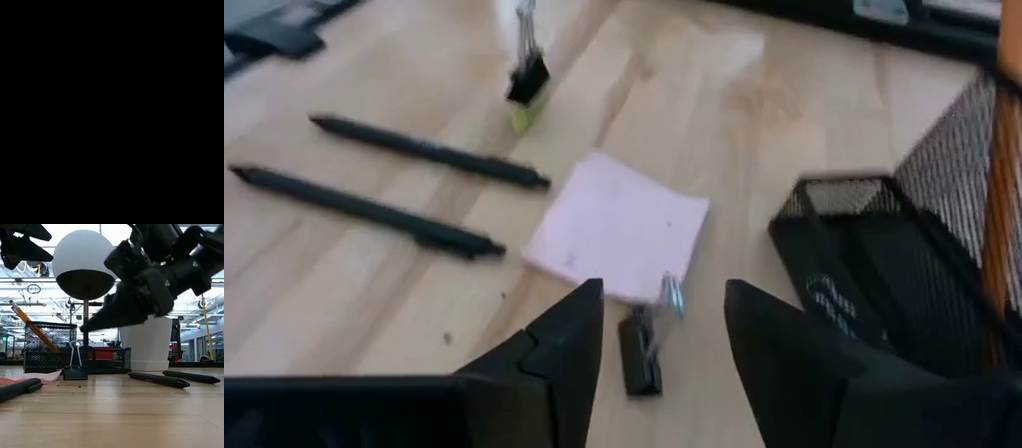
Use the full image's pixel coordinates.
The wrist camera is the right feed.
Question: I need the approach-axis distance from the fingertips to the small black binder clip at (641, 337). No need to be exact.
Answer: 0.04 m

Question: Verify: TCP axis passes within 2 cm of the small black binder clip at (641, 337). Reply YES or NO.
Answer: NO

